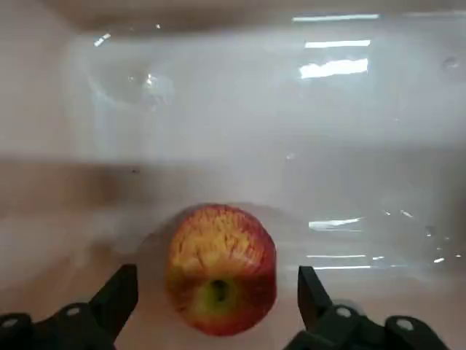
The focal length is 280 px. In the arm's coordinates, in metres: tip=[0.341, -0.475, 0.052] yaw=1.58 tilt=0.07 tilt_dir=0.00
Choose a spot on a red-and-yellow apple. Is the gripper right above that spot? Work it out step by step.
Red-and-yellow apple: at (220, 268)
Going straight down, the gripper lands at: (219, 270)
Error right in the image ≈ 0.002 m
Error up in the image ≈ 0.009 m
Image right, in the arm's axes = (cos(yaw), sin(yaw)) = (cos(1.58), sin(1.58)) = (-0.009, 1.000)
Image up, in the arm's axes = (-sin(yaw), cos(yaw)) = (-1.000, -0.009)
Move = error right × image right + error up × image up = 0.002 × (-0.009, 1.000) + 0.009 × (-1.000, -0.009) = (-0.009, 0.002) m
Goal = tip + move = (0.341, -0.475) + (-0.009, 0.002) = (0.332, -0.473) m
Length of the move = √((-0.009)² + 0.002²) = 0.009 m
Lined up (within 0.02 m)? 0.009 < 0.02, so yes
